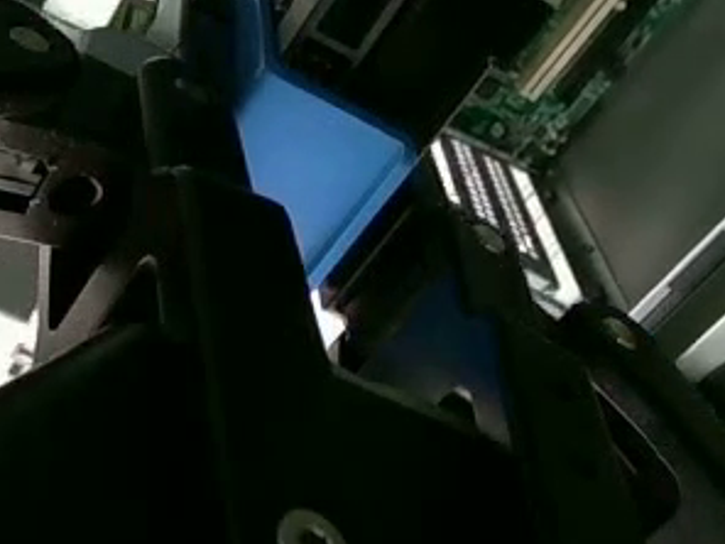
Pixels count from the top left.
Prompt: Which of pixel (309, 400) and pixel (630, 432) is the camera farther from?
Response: pixel (630, 432)

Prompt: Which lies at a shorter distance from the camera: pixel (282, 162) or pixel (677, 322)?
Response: pixel (282, 162)

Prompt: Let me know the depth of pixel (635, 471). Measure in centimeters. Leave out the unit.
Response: 12.0

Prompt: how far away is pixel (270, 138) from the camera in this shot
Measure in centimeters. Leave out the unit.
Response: 12.5

